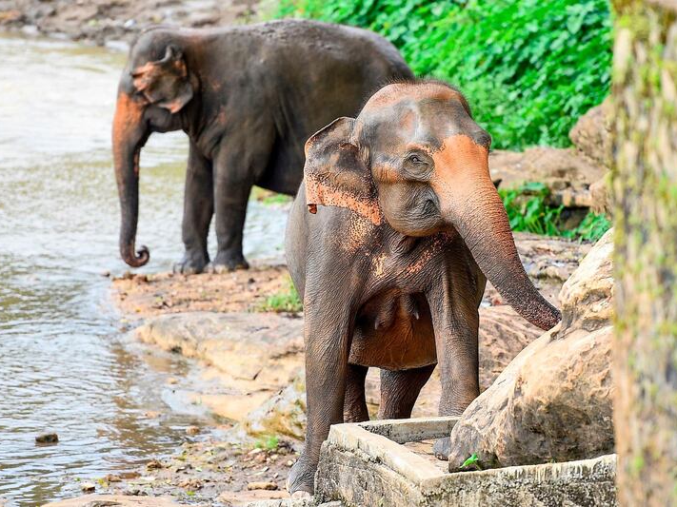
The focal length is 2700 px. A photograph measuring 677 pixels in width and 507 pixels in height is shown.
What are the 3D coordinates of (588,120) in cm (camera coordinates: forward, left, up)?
(1848, -172, 91)

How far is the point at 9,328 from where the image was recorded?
17625 millimetres

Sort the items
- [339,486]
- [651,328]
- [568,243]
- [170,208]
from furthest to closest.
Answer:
[170,208]
[568,243]
[339,486]
[651,328]

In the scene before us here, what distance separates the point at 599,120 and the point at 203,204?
4.24 meters

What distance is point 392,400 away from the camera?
11.3 m

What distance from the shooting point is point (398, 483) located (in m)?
7.30

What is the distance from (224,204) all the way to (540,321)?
12092 mm

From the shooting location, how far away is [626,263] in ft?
14.3

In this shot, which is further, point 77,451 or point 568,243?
point 568,243

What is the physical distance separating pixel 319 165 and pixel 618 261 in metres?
5.23

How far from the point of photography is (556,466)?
22.0 ft

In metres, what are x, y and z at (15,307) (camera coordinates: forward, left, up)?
(18.75, 2.24, -0.38)

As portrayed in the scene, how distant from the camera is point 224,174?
20.3 meters

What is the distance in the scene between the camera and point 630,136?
4211 millimetres

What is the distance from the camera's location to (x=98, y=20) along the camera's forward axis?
51938 millimetres

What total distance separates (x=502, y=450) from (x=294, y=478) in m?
3.02

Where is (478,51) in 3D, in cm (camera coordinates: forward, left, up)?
(2481, -129, 186)

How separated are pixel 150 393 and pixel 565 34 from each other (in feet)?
29.2

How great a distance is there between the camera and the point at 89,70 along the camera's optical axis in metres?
42.5

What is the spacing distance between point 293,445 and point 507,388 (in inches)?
207

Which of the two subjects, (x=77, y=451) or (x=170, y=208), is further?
(x=170, y=208)

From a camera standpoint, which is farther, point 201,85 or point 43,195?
point 43,195

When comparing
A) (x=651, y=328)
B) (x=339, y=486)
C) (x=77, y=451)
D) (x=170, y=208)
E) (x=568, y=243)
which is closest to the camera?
(x=651, y=328)
